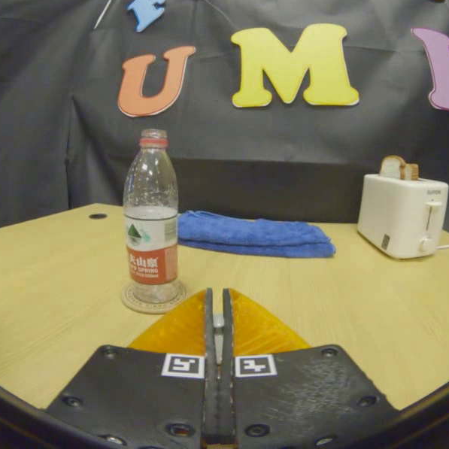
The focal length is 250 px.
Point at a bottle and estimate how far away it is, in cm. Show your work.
Location: (149, 183)
Endpoints: (124, 217), (177, 216)
Size in the image = sqrt((177 - 124)**2 + (217 - 216)**2) = 53 px
True size ~ 5.6 cm
Distance = focal length * true size / size in the image = 250 * 5.6 / 53 = 26.4 cm
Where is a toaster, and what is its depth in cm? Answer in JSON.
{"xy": [403, 203], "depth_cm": 36.7}
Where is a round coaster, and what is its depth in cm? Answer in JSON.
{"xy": [143, 307], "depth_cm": 26.5}
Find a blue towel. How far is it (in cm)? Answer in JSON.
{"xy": [209, 232], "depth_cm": 55.7}
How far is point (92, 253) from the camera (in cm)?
45.0
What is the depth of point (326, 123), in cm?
61.0
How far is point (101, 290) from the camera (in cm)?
30.7
